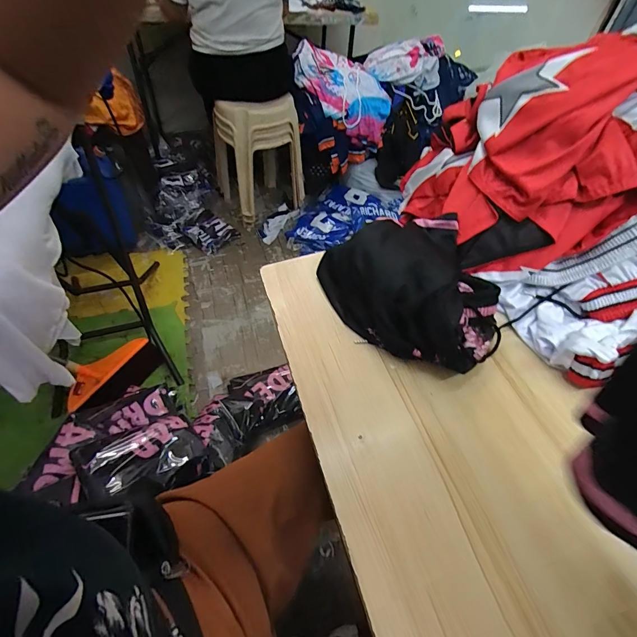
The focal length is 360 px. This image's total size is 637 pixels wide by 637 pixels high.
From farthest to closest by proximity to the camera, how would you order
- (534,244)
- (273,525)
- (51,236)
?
(51,236), (534,244), (273,525)

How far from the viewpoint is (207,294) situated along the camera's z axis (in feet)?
4.808

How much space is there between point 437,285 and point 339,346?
0.168 m

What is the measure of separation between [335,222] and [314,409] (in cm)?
132.8

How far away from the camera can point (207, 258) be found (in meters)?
1.603

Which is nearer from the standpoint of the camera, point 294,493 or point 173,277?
point 294,493

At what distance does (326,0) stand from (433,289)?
1.735 m

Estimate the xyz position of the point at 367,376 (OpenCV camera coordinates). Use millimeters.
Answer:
(70, 82, 508)

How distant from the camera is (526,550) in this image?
385mm

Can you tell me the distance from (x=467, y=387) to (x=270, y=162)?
5.441ft

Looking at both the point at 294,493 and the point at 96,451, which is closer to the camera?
the point at 294,493

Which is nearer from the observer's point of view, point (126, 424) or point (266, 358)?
point (126, 424)

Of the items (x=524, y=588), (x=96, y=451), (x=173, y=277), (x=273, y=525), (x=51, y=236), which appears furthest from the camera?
(x=173, y=277)

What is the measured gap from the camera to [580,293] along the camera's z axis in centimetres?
52.7

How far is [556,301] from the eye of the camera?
543 mm

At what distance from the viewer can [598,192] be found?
1.588 ft

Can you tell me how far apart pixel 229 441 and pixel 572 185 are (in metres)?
0.911

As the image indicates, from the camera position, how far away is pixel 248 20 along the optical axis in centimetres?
125.6

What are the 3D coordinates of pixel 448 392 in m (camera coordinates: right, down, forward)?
(0.178, 0.101, 0.490)

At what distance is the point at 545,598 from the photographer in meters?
0.360

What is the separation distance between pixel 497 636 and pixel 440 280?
36.9 centimetres

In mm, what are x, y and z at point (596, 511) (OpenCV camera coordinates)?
(243, 169, 312)

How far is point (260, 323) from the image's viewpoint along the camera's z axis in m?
1.382
